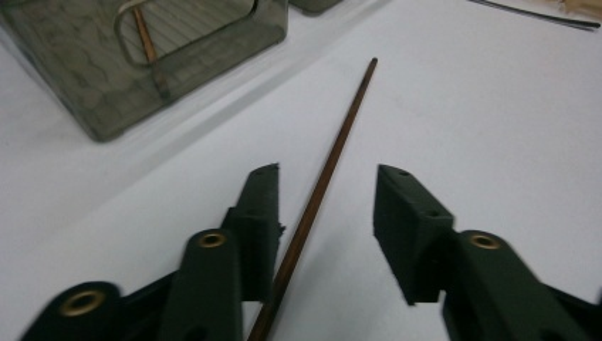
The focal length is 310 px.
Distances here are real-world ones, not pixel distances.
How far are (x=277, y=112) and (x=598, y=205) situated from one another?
189mm

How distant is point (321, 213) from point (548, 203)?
0.417 feet

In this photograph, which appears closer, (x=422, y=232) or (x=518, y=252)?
(x=422, y=232)

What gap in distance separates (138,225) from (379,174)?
0.379 feet

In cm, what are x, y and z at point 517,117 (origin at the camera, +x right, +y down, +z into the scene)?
(14.5, -3.6, 20.5)

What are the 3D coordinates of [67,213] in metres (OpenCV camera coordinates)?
(-0.112, 0.021, 0.146)

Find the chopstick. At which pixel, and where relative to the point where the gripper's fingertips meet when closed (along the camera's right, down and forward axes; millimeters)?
(341, 134), offset (14, -29, 71)

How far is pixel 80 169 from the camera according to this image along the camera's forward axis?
0.16m

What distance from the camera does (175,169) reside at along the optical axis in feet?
0.54

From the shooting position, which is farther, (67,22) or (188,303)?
(67,22)

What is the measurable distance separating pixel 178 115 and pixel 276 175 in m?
0.11

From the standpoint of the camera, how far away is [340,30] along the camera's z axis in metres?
0.25

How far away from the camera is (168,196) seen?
155mm

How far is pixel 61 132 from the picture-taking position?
6.77 inches

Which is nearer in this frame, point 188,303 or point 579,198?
point 188,303

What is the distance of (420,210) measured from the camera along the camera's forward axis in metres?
0.07

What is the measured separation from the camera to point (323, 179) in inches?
6.55

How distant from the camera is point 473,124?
198mm
